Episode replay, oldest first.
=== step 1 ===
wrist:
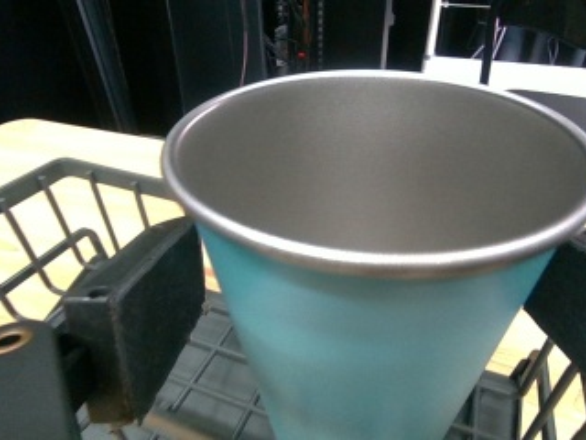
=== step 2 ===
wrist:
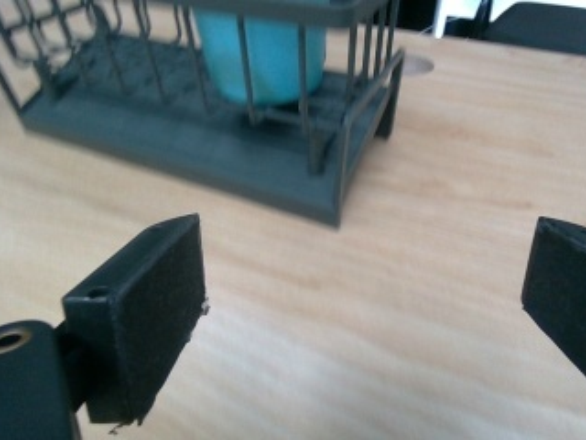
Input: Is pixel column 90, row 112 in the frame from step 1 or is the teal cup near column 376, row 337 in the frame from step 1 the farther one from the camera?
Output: pixel column 90, row 112 in the frame from step 1
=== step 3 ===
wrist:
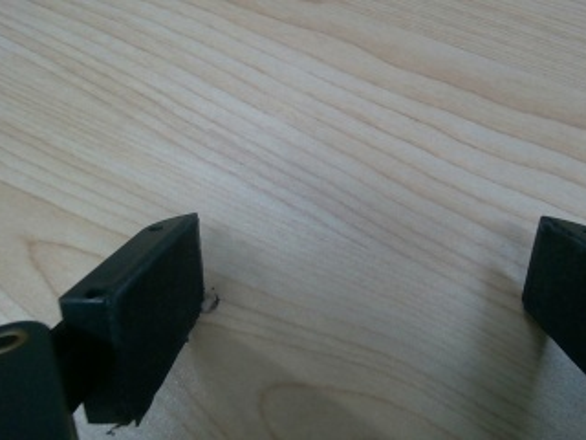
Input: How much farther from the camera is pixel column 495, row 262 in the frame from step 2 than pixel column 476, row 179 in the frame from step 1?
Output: 87 mm
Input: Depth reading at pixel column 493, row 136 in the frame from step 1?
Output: 99 mm
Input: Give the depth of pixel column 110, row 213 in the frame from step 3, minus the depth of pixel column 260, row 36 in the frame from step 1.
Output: -1237 mm
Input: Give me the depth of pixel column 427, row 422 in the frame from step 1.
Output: 77 mm
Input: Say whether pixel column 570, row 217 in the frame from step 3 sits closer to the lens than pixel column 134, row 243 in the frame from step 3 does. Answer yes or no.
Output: no
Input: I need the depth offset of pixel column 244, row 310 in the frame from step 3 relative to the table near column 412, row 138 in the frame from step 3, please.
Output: -20 mm
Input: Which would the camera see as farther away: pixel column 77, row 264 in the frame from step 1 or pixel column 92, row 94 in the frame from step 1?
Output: pixel column 92, row 94 in the frame from step 1
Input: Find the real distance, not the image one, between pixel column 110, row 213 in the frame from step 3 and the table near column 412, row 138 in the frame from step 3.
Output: 93 mm
